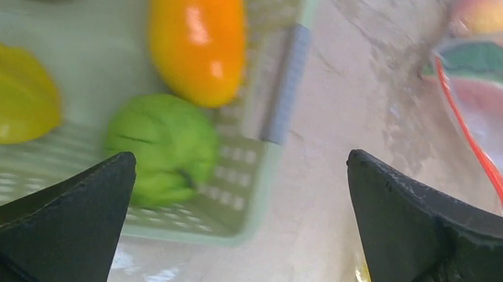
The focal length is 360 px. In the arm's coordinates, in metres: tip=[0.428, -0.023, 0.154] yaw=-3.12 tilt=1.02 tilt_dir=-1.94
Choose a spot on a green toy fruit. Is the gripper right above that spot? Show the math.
Green toy fruit: at (170, 135)
Going straight down, the gripper lands at: (180, 149)
Error right in the picture ≈ -0.006 m
Error up in the picture ≈ 0.007 m
Picture right, in the arm's axes = (cos(yaw), sin(yaw)) = (cos(-3.12), sin(-3.12)) = (-1.000, -0.022)
Picture up, in the arm's axes = (-sin(yaw), cos(yaw)) = (0.022, -1.000)
Move = error right * picture right + error up * picture up = -0.006 * (-1.000, -0.022) + 0.007 * (0.022, -1.000) = (0.006, -0.007) m
New position = tip + move = (0.428, -0.023) + (0.006, -0.007) = (0.434, -0.030) m
Length of the move = sqrt(0.006^2 + (-0.007)^2) = 0.009 m
Lined up (within 0.02 m)? 0.009 < 0.02, so yes
